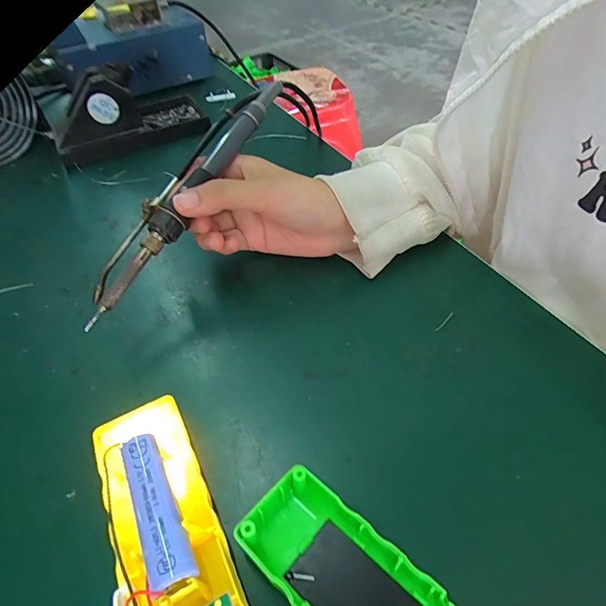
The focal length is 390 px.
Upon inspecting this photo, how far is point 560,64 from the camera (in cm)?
19.9

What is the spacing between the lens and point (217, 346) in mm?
252

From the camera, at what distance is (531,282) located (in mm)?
264

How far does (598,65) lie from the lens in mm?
186

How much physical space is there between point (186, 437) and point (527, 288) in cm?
23.8

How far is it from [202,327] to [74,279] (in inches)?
4.44

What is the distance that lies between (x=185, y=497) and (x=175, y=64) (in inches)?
24.13

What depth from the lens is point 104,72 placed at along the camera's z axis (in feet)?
1.28

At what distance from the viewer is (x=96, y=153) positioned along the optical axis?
1.318 feet

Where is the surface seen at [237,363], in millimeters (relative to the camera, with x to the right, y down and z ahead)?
(-41, 37, 244)

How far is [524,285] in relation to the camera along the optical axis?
27.0cm

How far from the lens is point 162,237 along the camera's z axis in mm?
243

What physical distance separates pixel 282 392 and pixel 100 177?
0.30 metres

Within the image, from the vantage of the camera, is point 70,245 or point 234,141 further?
point 70,245

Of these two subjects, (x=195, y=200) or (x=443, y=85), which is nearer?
(x=195, y=200)

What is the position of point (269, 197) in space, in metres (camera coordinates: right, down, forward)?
(-0.021, -0.066, 0.244)

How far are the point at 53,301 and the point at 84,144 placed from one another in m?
0.20

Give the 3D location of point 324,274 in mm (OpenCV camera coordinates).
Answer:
(16, -21, 290)

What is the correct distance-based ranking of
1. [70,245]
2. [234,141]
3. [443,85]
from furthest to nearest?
[443,85] → [70,245] → [234,141]

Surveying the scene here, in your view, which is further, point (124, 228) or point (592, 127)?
point (124, 228)

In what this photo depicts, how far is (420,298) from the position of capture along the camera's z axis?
0.886ft

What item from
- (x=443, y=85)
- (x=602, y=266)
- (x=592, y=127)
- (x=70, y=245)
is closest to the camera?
(x=592, y=127)

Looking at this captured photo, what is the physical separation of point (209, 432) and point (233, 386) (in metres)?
0.03
